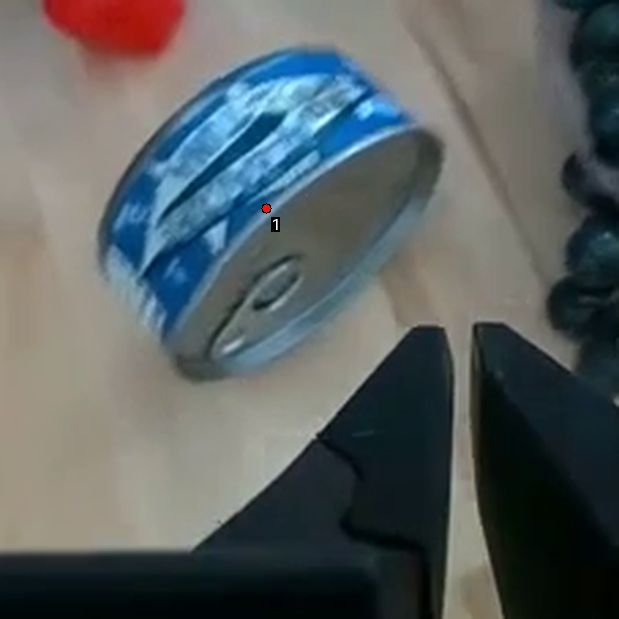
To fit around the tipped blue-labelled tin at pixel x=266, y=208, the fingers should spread seven centimetres.
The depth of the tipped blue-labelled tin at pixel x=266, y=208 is eighteen centimetres.
